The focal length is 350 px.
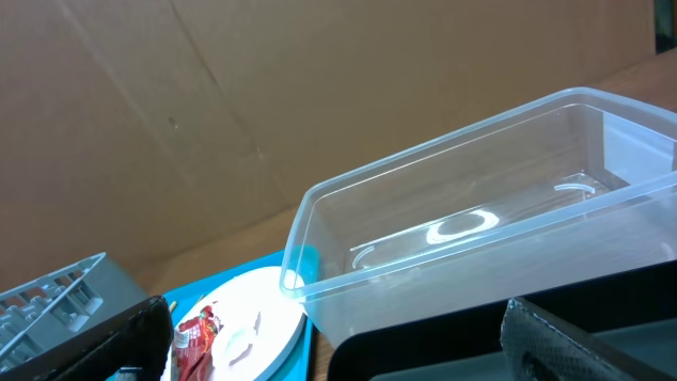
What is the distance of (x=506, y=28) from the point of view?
513mm

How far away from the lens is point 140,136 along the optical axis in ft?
1.904

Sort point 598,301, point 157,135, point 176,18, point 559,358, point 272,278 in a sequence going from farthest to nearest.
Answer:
point 157,135 > point 176,18 > point 272,278 > point 598,301 > point 559,358

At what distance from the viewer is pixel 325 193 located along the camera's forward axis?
410mm

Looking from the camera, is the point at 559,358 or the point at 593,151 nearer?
the point at 559,358

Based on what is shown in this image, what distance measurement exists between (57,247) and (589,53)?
1.013 m

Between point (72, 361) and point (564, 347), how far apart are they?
94 millimetres

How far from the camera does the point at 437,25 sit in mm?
511

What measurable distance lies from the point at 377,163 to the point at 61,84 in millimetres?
526

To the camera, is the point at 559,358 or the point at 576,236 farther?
the point at 576,236

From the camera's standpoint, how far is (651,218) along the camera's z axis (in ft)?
0.695

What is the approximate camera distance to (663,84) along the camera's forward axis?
462 mm

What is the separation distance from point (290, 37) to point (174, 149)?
275 mm

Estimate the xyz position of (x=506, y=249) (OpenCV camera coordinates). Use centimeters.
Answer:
(11.1, 3.9, 22.8)

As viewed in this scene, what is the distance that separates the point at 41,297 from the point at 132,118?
0.344 metres

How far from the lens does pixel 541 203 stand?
36.8 centimetres

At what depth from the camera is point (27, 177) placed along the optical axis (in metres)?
0.612

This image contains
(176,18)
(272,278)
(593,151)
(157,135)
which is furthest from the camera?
(157,135)

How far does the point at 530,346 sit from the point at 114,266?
0.623 m

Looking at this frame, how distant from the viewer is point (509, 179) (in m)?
0.387

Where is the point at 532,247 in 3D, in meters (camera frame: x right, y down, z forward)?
(0.127, 0.037, 0.228)

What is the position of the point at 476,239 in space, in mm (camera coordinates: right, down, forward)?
(90, 32, 226)

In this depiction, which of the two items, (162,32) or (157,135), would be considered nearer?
(162,32)
